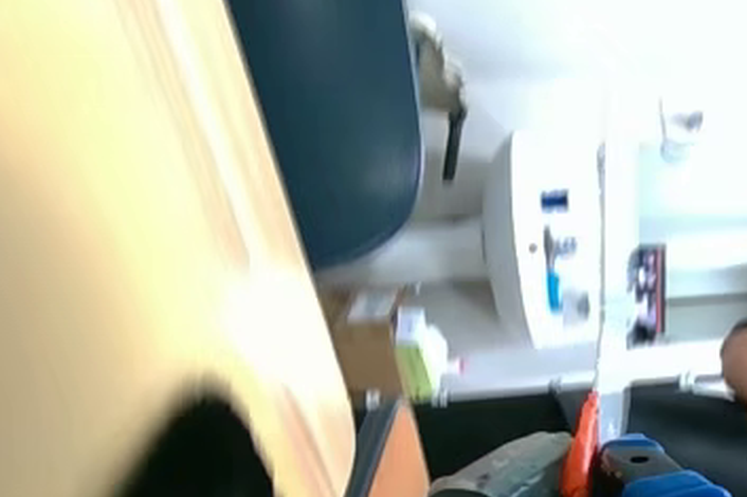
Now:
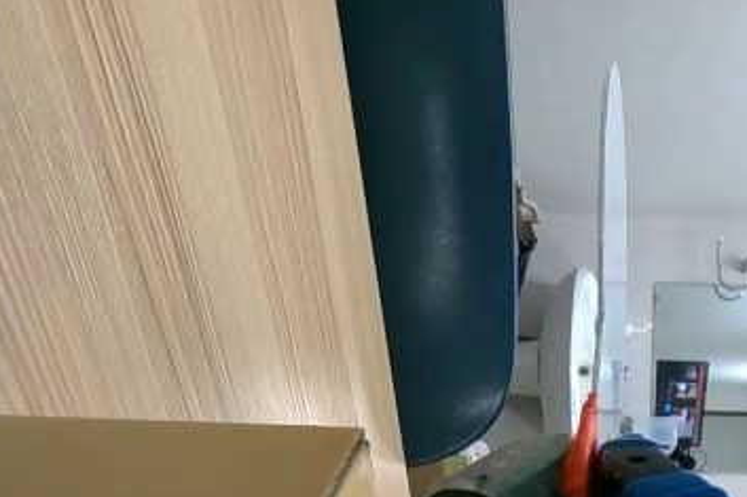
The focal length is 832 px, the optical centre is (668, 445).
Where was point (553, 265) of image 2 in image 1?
[487, 135]
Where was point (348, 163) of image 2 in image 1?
out of view
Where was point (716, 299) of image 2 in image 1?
[663, 163]
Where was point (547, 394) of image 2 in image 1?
[495, 277]
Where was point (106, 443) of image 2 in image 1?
out of view
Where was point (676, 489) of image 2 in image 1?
on the gripper
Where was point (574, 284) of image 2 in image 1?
[511, 150]
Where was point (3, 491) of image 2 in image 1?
out of view
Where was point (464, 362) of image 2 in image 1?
[360, 144]
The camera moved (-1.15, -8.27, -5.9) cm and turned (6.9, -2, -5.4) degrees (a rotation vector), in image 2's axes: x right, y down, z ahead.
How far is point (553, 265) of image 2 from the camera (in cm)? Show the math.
In image 1: (487, 135)
Lens distortion: small
Corrected for the turn = (487, 135) rotated by (-6.9, 2, 5.4) degrees = (547, 233)
Disparity in y = 233 - 265 = -32 px
Pixels from centre = 233 - 445 = -212 px
Depth = (focal length * move down - pixels from centre * move ahead) / disparity = (832 * (-8.27) - (-212) * (-5.9)) / (-32) = (-6880.64 - 1250.8) / (-32) = -8131.44 / (-32) = 254.1 cm
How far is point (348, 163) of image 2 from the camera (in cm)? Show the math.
In image 1: out of view, so can't triangulate
Depth ~ 46.3 cm
